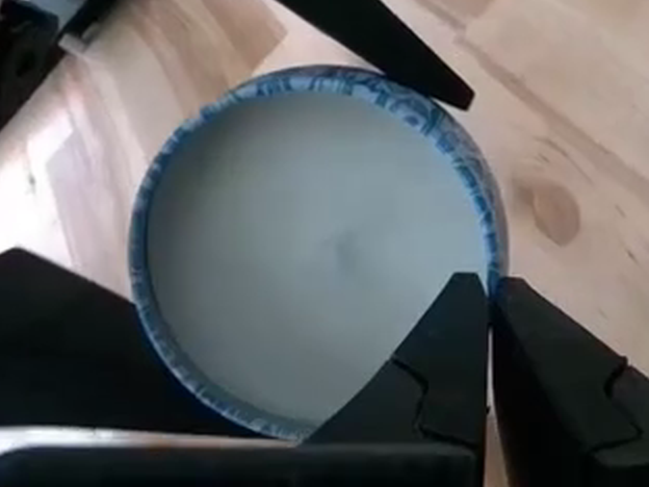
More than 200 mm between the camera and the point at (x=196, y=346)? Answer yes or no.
No.

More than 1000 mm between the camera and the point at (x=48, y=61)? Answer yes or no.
No.

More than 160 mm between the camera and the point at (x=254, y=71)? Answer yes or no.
Yes.

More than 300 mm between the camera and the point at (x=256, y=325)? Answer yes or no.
No.

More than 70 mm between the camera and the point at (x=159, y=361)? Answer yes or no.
Yes.

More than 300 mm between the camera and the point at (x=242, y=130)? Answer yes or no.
No.

